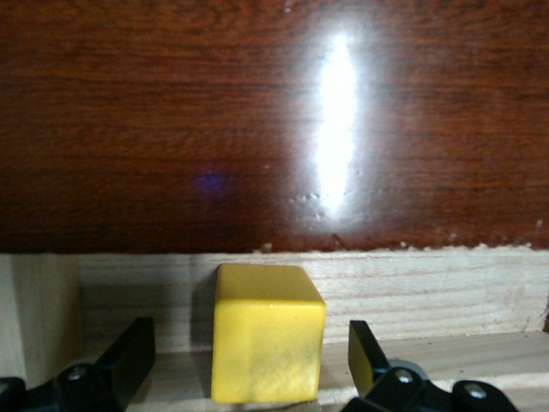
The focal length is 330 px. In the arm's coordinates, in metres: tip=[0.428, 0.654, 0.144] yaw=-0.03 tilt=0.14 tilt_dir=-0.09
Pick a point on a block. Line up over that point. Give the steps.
Block: at (269, 318)
Where the gripper would land: (254, 328)
Offset right in the picture ~ 0.006 m
Offset up in the picture ~ 0.014 m
Picture right, in the arm's axes = (cos(yaw), sin(yaw)) = (cos(-0.03), sin(-0.03)) = (1.000, -0.030)
Picture up, in the arm's axes = (-sin(yaw), cos(yaw)) = (0.030, 1.000)
Move = offset right * picture right + offset up * picture up = 0.006 * (1.000, -0.030) + 0.014 * (0.030, 1.000) = (0.006, 0.014) m
New position = tip + move = (0.428, 0.654) + (0.006, 0.014) = (0.434, 0.668) m
Distance to move = sqrt(0.006**2 + 0.014**2) = 0.015 m
Lined up to begin with (within 0.02 m)? 0.015 < 0.02, so yes
